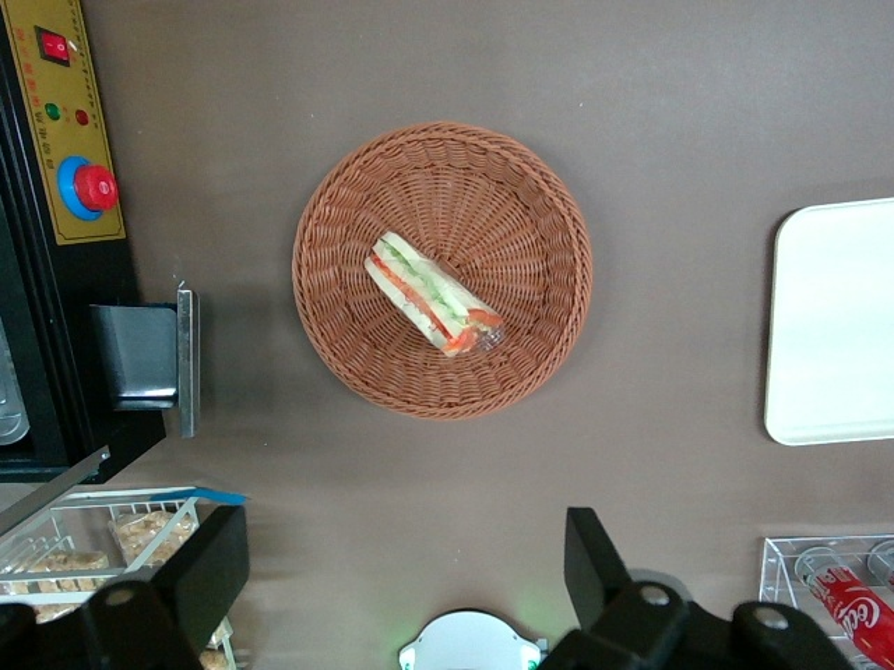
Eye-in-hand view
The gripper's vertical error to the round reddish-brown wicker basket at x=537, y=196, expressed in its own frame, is 13.1 cm up.
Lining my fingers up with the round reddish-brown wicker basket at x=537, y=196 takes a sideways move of 9.7 cm to the right.
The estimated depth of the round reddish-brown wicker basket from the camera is 51.8 cm.
